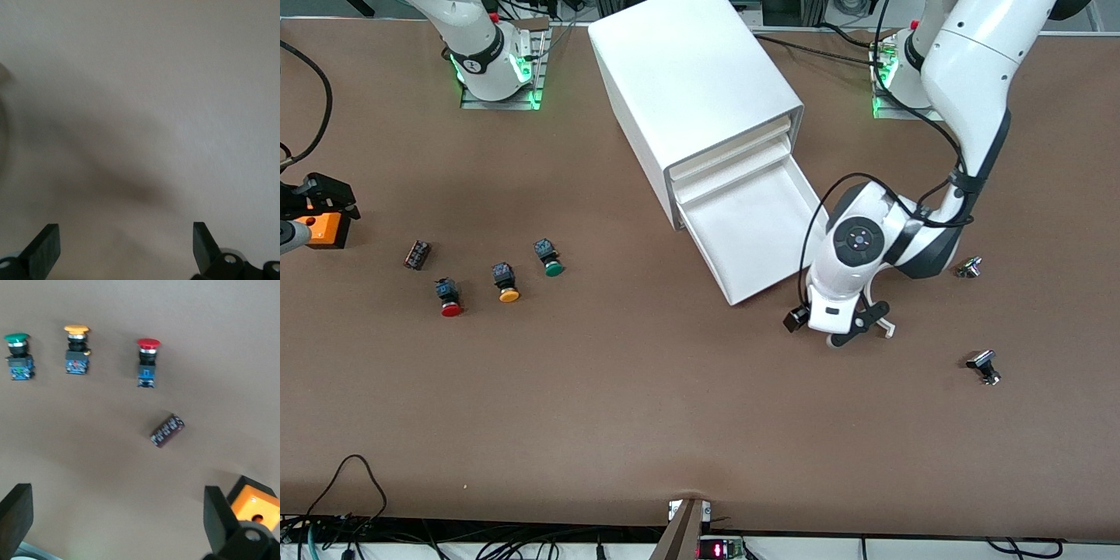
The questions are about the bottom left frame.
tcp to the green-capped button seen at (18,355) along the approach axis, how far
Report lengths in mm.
Roughly 348mm.
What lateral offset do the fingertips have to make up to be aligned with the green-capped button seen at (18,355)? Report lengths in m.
Left 0.194m.
